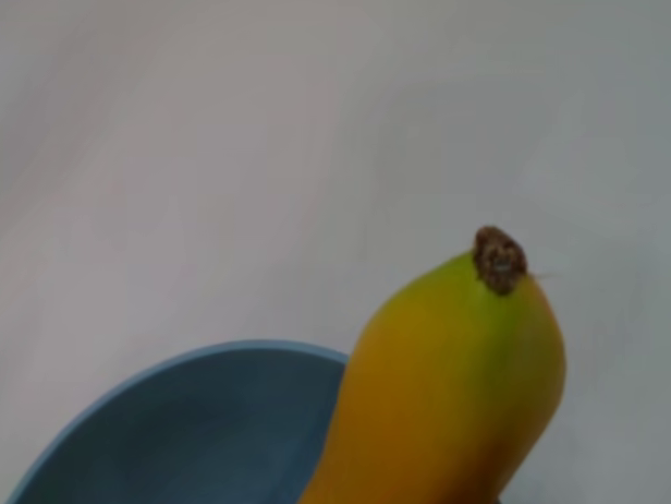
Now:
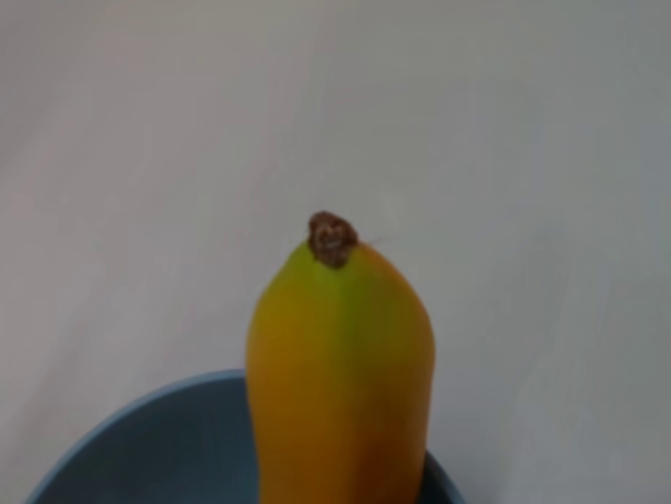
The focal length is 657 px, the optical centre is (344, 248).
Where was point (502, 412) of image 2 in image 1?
[563, 466]
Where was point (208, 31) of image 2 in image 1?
[266, 56]
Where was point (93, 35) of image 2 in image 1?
[150, 54]
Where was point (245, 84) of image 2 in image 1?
[302, 112]
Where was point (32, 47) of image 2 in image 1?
[89, 62]
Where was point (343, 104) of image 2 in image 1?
[401, 138]
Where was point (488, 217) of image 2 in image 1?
[549, 263]
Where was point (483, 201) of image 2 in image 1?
[543, 246]
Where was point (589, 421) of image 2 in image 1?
[652, 480]
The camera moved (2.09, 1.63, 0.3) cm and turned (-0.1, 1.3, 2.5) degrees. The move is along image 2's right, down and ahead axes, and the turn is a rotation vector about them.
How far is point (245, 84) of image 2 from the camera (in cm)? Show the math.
In image 1: (302, 112)
Lens distortion: small
With the camera's turn undone = (302, 112) rotated by (0.1, -1.3, -2.5) degrees = (281, 113)
Parallax in x = 281 − 245 = 36 px
Pixels from centre = 281 − 344 = -63 px
Depth = (focal length × move right − pixels from centre × move ahead) ÷ parallax = (657 × 2.09 − (-63) × 0.3) ÷ 36 = (1373.13 − (-18.9)) ÷ 36 = 1392.03 ÷ 36 = 38.7 cm
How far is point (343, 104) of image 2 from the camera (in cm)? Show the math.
In image 1: (401, 138)
Lens distortion: small
With the camera's turn undone = (401, 138) rotated by (0.1, -1.3, -2.5) degrees = (381, 135)
Parallax in x = 381 − 343 = 38 px
Pixels from centre = 381 − 344 = 37 px
Depth = (focal length × move right − pixels from centre × move ahead) ÷ parallax = (657 × 2.09 − 37 × 0.3) ÷ 38 = (1373.13 − 11.1) ÷ 38 = 1362.03 ÷ 38 = 35.8 cm
